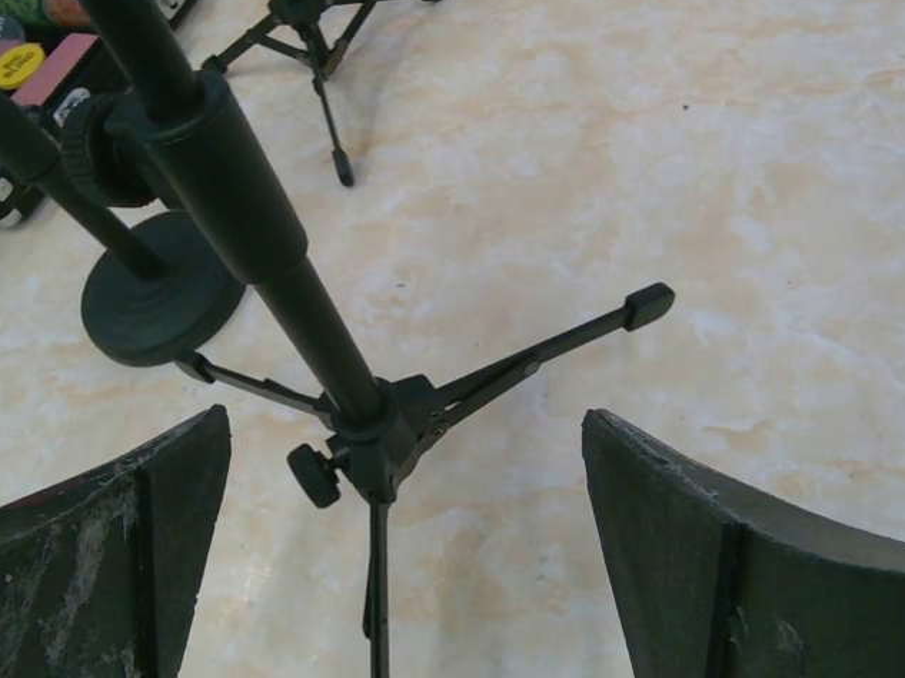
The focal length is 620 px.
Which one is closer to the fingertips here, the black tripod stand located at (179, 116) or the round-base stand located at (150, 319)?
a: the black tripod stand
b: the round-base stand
a: the black tripod stand
